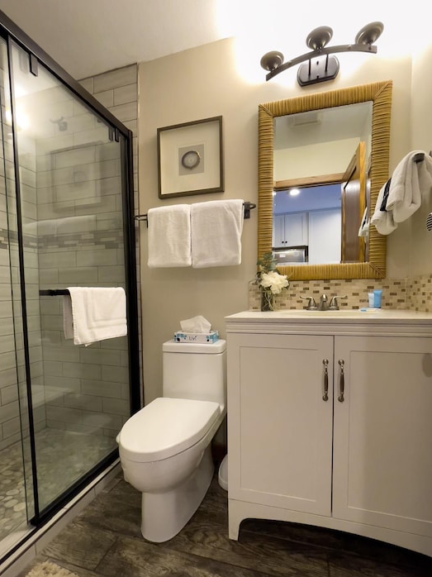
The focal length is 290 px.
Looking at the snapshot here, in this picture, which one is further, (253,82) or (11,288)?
(253,82)

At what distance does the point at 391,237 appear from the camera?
56.3 inches

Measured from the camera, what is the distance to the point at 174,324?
5.71 feet

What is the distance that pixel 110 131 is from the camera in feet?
5.79

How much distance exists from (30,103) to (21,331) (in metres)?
1.02

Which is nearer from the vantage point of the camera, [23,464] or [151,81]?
[23,464]

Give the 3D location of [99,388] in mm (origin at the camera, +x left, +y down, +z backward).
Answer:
(711, 621, -1733)

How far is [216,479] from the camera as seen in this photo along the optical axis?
148 centimetres

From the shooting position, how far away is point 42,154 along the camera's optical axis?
1.56 m

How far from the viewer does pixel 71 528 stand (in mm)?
1158

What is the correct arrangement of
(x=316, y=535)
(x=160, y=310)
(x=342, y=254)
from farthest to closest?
(x=160, y=310), (x=342, y=254), (x=316, y=535)

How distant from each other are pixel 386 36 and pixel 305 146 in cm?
57

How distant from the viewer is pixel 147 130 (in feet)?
6.02

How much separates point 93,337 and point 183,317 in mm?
553

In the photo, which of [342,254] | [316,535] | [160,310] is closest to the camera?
[316,535]

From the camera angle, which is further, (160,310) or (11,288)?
(160,310)

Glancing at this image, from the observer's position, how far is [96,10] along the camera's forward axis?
153 cm

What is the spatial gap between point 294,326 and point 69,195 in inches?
56.2

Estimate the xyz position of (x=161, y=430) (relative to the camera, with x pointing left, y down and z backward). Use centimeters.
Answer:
(21, 56, -109)

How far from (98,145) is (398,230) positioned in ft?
5.47

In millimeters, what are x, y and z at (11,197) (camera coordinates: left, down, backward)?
(836, -365, -1227)

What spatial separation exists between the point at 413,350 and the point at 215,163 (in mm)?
1340

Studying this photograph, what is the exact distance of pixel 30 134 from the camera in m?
1.45
